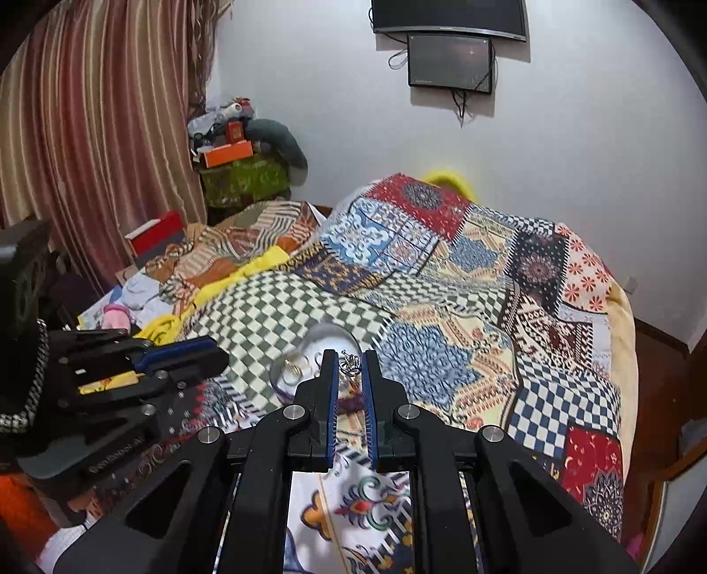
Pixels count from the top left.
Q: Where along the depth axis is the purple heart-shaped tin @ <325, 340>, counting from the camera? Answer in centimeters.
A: Its depth is about 31 cm.
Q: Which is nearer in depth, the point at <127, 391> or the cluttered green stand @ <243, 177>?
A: The point at <127, 391>.
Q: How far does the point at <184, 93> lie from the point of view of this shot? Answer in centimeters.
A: Around 124 cm.
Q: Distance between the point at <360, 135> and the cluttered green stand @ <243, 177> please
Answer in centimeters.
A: ~70 cm
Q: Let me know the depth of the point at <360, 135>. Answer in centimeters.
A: 133 cm, roughly.
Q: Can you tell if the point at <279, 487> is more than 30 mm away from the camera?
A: yep
